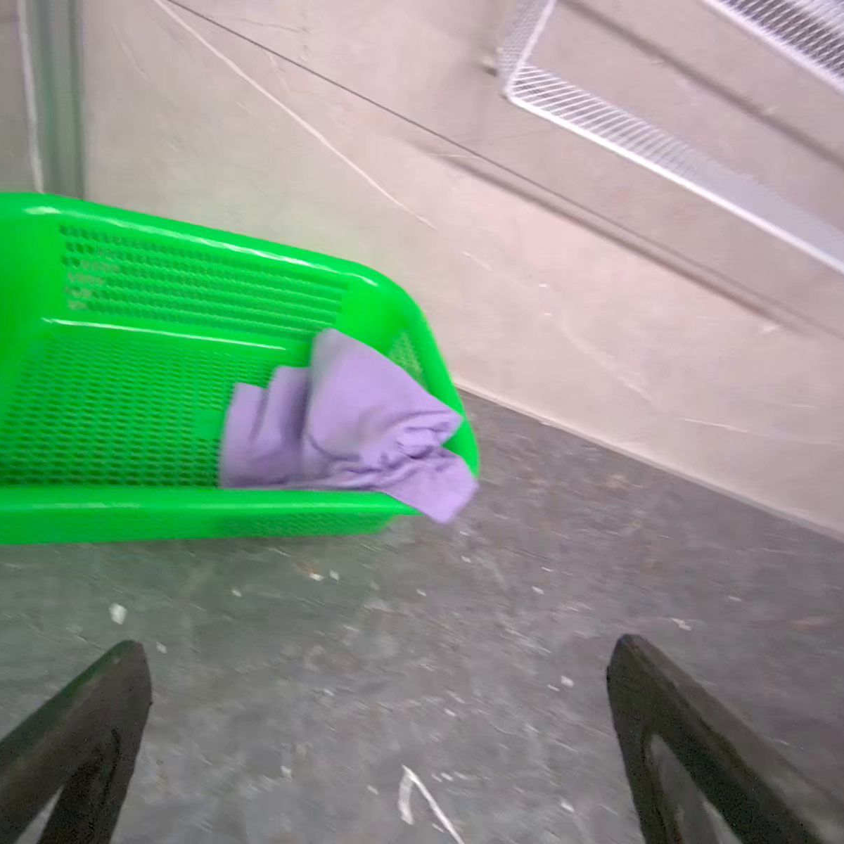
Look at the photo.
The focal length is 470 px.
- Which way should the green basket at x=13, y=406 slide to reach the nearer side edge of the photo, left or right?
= left
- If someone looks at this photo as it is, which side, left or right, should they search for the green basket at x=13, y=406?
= left
